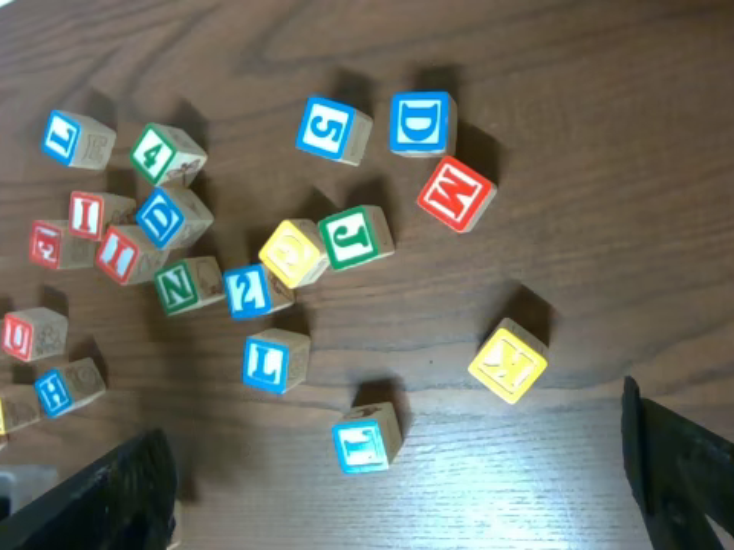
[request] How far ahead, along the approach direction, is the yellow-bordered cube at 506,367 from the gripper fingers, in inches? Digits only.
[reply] 5.6
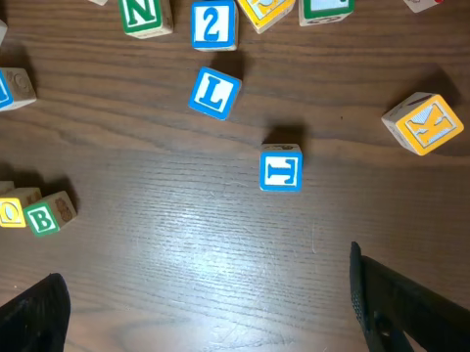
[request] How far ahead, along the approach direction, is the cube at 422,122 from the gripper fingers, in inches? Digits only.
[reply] 5.2
